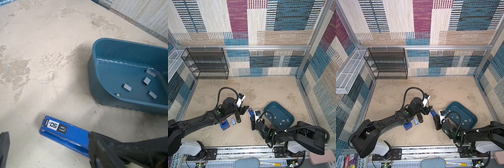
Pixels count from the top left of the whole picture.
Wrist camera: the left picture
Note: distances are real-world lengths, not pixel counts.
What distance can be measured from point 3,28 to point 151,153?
433 millimetres

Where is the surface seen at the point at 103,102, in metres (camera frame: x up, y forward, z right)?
(-0.037, 0.280, 0.037)

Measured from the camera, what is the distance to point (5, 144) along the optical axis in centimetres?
7.6

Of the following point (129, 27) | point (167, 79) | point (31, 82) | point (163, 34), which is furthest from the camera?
point (163, 34)

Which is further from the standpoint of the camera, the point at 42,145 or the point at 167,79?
the point at 167,79

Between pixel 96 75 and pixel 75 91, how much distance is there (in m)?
0.07

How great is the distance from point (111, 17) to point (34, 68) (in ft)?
1.35

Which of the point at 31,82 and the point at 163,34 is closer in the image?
the point at 31,82

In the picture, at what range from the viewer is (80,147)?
225 mm

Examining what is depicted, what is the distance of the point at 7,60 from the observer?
0.26 metres

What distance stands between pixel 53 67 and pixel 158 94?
28.6 cm

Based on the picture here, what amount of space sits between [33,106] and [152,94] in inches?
11.99

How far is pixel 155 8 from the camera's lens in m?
0.53

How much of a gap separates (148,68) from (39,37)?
34.5 centimetres

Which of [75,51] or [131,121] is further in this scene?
[75,51]

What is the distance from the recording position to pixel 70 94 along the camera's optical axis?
28.3cm

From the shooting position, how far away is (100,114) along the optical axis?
288mm

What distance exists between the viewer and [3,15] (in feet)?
1.06

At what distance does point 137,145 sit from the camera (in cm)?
17.7

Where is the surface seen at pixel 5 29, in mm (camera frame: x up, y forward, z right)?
(169, 302, -250)

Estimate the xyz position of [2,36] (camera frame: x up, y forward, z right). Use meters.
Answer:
(0.138, 0.285, -0.249)

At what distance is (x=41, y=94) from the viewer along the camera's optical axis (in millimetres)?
253

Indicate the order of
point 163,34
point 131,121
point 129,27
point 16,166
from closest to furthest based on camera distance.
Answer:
point 16,166, point 131,121, point 129,27, point 163,34
